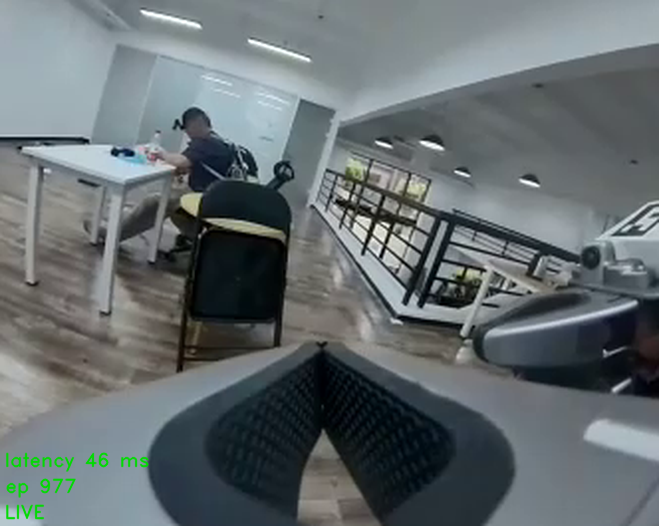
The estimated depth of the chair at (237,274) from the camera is 4.3 feet.
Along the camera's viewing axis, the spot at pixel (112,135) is 15.7 feet out.
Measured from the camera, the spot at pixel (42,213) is 6.4 feet away.
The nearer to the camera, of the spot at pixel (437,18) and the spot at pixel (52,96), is the spot at pixel (437,18).
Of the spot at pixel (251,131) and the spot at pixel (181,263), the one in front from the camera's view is the spot at pixel (181,263).
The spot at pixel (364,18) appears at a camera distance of 12.6 feet.
